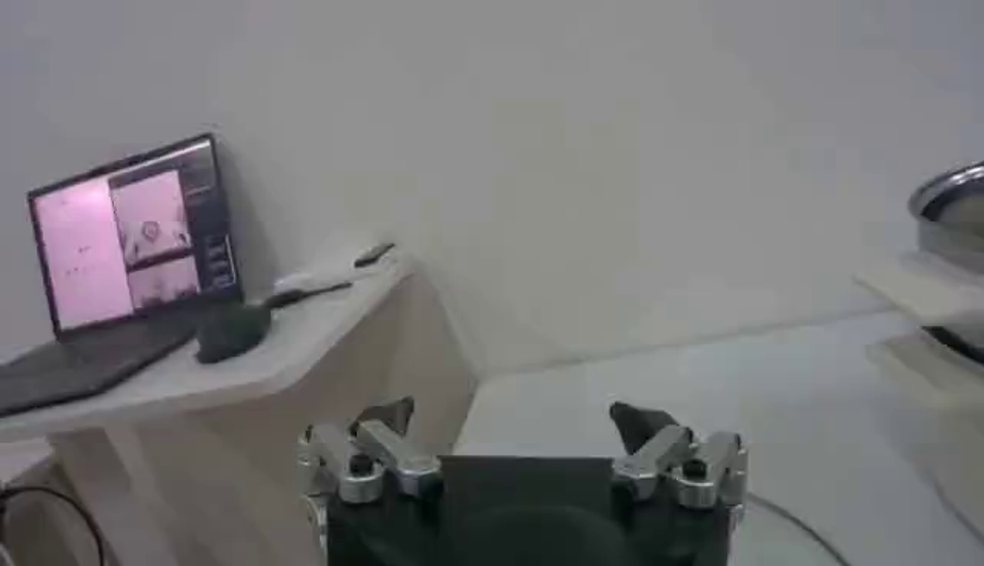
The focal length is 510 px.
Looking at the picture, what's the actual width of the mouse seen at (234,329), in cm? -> Approx. 7.4 cm
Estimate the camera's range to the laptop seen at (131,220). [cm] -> Approx. 78.9 cm
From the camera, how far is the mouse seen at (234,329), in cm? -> Approx. 51.3 cm
